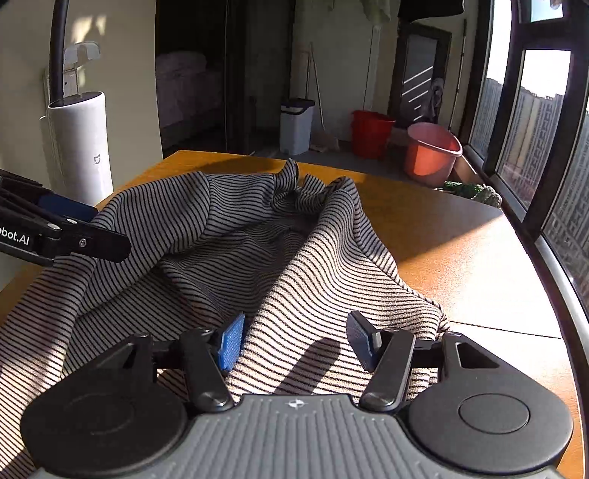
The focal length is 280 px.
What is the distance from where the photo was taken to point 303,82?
2.027m

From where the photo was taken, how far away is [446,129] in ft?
5.920

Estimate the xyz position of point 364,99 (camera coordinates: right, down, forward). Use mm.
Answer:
(568, -1155, 2063)

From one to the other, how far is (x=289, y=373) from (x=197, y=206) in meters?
0.144

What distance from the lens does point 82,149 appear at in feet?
1.080

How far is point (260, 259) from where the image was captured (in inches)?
8.95

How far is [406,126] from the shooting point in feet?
6.954

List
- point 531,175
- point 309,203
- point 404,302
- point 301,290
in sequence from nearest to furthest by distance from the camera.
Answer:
1. point 301,290
2. point 404,302
3. point 309,203
4. point 531,175

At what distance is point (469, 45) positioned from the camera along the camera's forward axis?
1.503m

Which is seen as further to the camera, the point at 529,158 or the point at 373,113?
the point at 373,113

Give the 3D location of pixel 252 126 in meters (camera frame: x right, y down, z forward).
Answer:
(-0.295, -0.785, 1.836)

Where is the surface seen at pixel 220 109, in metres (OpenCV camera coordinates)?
(-0.663, -1.163, 2.261)

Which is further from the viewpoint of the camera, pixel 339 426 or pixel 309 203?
pixel 309 203

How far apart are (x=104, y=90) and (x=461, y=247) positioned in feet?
2.777

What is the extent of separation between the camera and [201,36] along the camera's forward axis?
1634 millimetres

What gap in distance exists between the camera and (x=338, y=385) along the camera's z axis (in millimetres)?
146

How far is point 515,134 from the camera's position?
116.4 centimetres

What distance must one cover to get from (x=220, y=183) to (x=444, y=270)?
0.234m

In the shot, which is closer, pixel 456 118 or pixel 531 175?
pixel 531 175

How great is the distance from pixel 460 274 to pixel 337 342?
0.174 metres

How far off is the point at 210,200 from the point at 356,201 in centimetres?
12.0

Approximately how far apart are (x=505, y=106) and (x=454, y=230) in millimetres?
1581

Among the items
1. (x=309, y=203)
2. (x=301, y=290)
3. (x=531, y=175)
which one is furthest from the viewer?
(x=531, y=175)
